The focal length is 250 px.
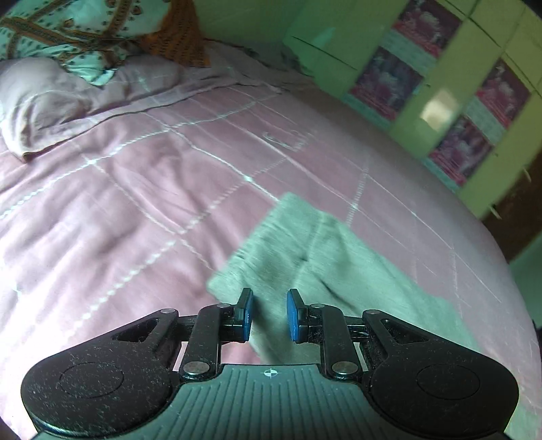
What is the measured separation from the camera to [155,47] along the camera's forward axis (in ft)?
1.311

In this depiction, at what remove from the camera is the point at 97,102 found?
29.0 centimetres

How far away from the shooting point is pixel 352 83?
1.505 m

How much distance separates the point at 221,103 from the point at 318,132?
24.6 cm

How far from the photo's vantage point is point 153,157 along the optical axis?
282mm

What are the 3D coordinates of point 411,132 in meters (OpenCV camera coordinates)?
(1.043, -0.747, 1.538)

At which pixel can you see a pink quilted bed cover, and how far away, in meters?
[135,202], 0.227 meters

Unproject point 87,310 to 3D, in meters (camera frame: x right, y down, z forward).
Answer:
(-0.128, 0.054, 0.140)

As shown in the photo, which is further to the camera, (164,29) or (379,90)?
(379,90)

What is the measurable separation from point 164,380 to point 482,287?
0.744 m

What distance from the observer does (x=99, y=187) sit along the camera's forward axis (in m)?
0.218

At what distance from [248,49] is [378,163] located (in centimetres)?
72.0

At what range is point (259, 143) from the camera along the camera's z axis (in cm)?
42.7

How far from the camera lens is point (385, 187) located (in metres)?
0.546

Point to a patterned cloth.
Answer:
(68, 30)

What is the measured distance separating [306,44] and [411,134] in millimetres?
1006

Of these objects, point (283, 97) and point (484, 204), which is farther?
point (484, 204)

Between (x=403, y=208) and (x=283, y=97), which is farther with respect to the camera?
(x=283, y=97)

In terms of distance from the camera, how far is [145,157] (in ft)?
0.906
